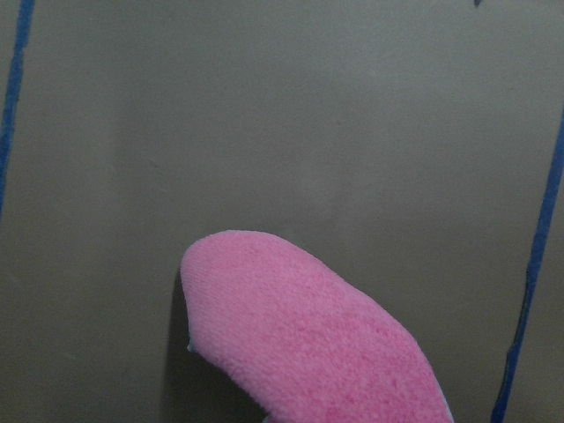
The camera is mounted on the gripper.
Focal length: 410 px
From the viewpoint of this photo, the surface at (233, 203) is 10.4 in away.
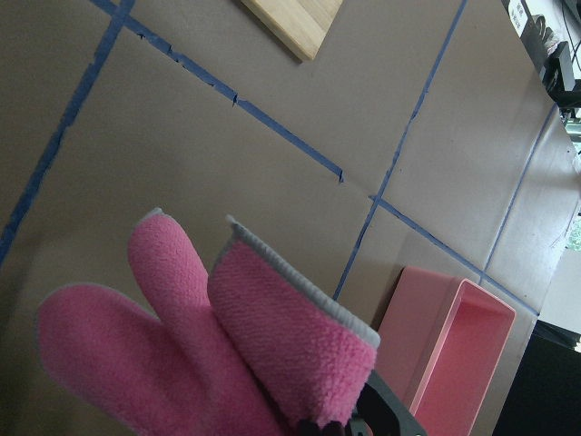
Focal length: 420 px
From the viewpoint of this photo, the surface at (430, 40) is 23.8 in away.
